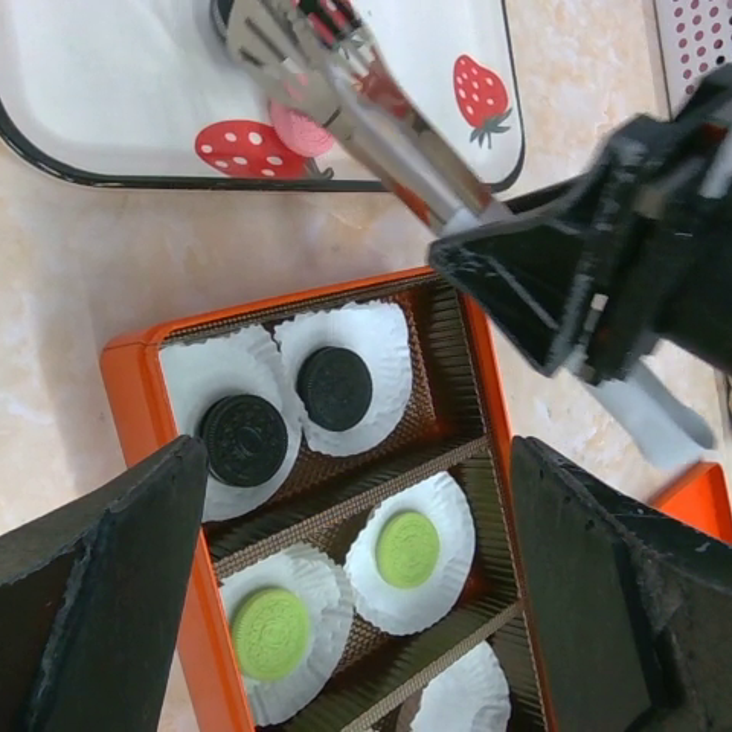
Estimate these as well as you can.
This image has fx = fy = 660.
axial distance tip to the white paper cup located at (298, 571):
6 cm.
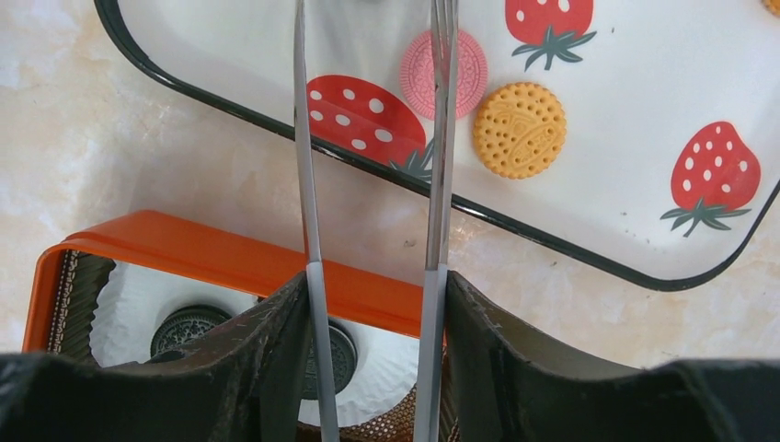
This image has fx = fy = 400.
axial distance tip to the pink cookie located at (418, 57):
11 cm.
